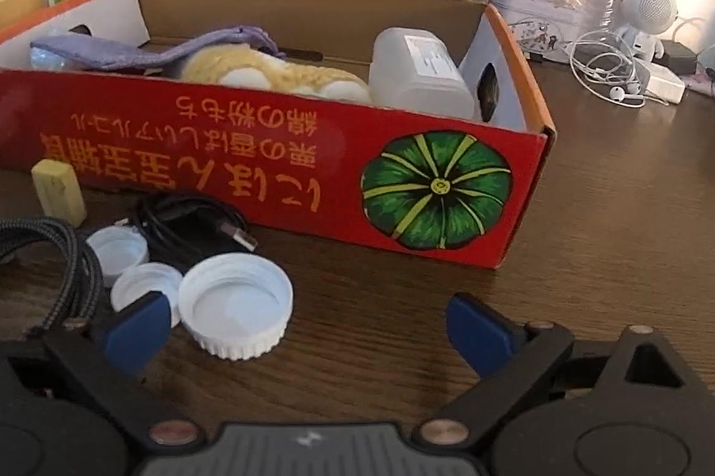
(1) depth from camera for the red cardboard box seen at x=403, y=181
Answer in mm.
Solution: The estimated depth of the red cardboard box seen at x=403, y=181 from the camera is 178 mm.
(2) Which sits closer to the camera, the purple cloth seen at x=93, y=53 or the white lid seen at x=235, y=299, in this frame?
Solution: Looking at the purple cloth seen at x=93, y=53 and the white lid seen at x=235, y=299, what sits nearer the lens is the white lid.
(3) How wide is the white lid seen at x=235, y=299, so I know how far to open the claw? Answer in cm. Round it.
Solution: The estimated width of the white lid seen at x=235, y=299 is 4 cm.
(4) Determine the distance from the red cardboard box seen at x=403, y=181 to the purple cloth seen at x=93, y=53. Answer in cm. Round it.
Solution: The distance from the red cardboard box seen at x=403, y=181 to the purple cloth seen at x=93, y=53 is 18 cm.
